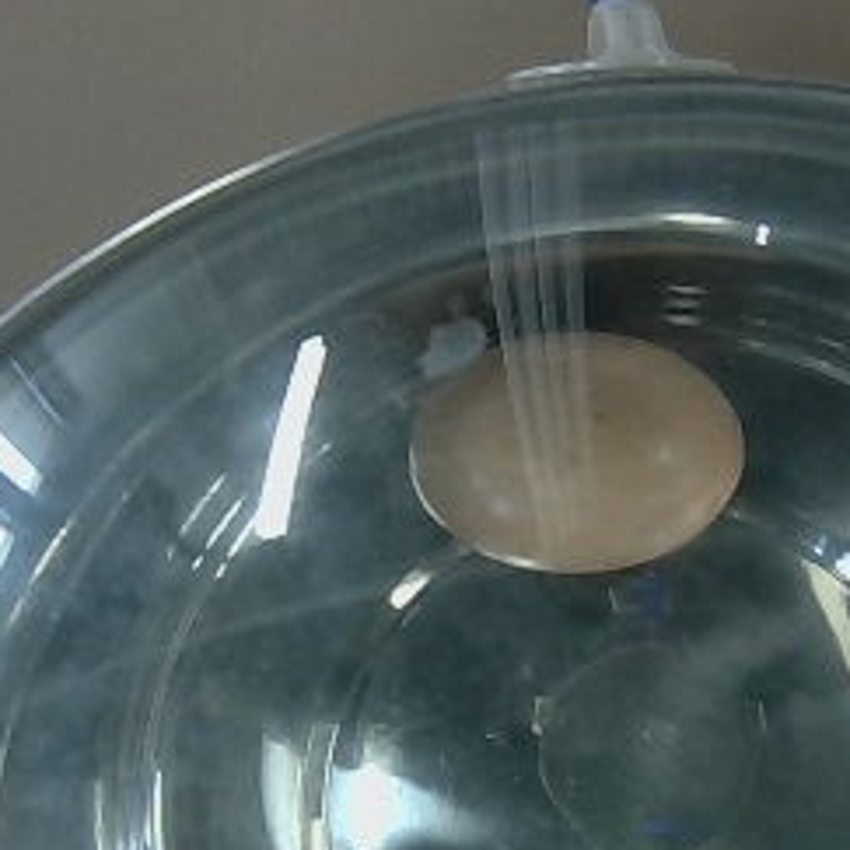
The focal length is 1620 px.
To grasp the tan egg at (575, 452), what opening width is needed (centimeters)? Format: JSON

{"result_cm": 5.7}

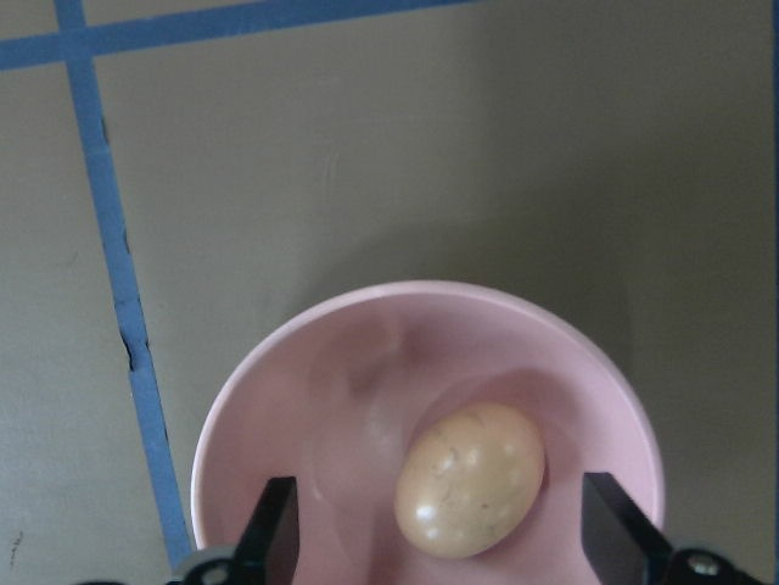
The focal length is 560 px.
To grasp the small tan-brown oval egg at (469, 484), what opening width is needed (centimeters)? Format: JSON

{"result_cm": 4.2}

